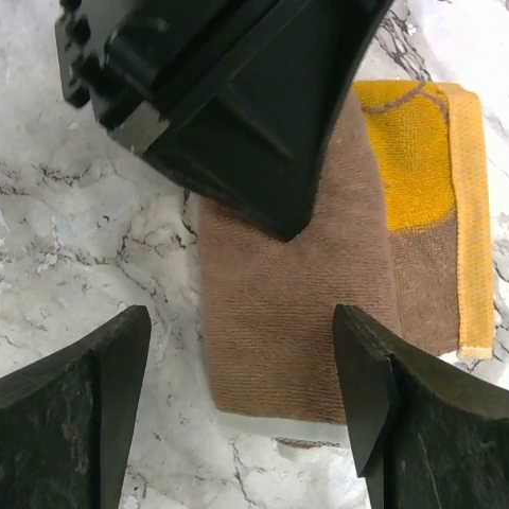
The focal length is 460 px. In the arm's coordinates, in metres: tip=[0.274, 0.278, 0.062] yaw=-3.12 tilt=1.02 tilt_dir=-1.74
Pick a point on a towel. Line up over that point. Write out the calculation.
Towel: at (383, 257)
Going straight down, the gripper lands at: (226, 313)
Error right in the image: about 0.055 m
Error up in the image: about 0.021 m
Image right, in the arm's axes = (cos(yaw), sin(yaw)) = (cos(-3.12), sin(-3.12)) = (-1.000, -0.022)
Image up, in the arm's axes = (-sin(yaw), cos(yaw)) = (0.022, -1.000)
Move = error right * image right + error up * image up = 0.055 * (-1.000, -0.022) + 0.021 * (0.022, -1.000) = (-0.055, -0.022) m
Goal = tip + move = (0.274, 0.278) + (-0.055, -0.022) = (0.219, 0.256) m
Distance to move = sqrt((-0.055)^2 + (-0.022)^2) = 0.059 m
Lined up before the move (within 0.02 m)? 0.059 >= 0.02, so no
